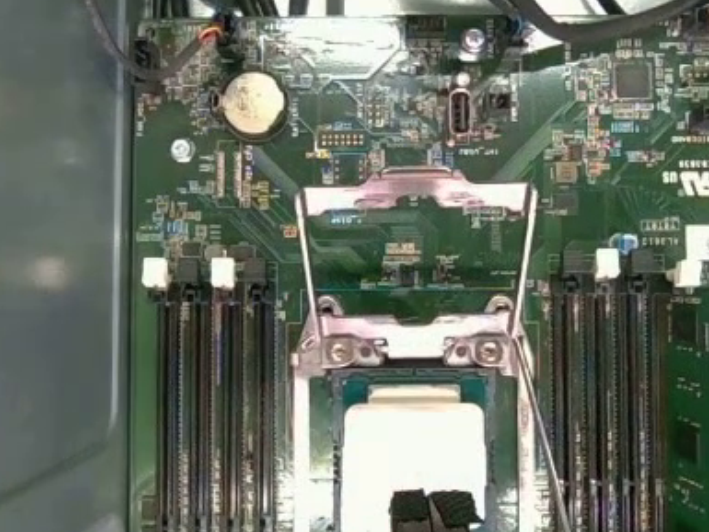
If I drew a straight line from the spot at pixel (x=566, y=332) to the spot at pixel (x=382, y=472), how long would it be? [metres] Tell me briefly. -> Straight line: 0.072 meters.
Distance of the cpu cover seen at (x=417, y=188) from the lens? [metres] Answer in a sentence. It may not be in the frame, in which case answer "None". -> It's about 0.234 meters away.
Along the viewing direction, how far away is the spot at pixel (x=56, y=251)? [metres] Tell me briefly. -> About 0.192 meters from the camera.
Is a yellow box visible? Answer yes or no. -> No.
